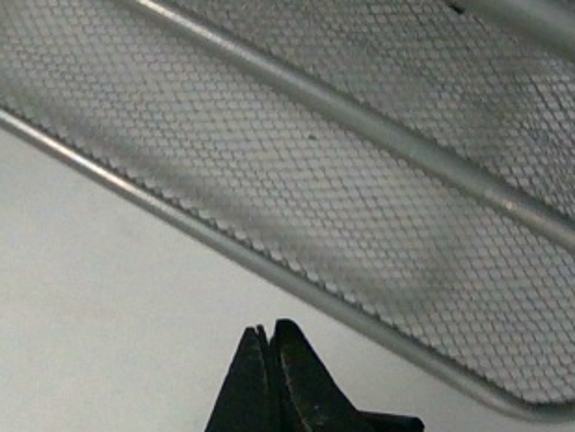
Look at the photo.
From the surface at 77,276, how far is the surface at 67,323 in m? Leave out the unit. Answer: 0.015
Compute the norm of the vector from the surface at 445,170 to the surface at 116,287. Use m. Leave out the unit. Answer: 0.127
From the camera's point of view, is the surface at 441,151 more than 0.2 meters away? Answer: Nope
Quick one: the surface at 363,425 nearer the lens than the surface at 445,170? Answer: Yep
Of the two, the surface at 116,287 and the surface at 227,406, which one is farther back? Answer: surface at 116,287
So how far is the surface at 363,425 from the surface at 441,151 in m? Leave out the unit. Answer: 0.082
Please tell me the depth of the surface at 77,276 as seen from the camera. Use m. Leave out the unit. Answer: 0.238
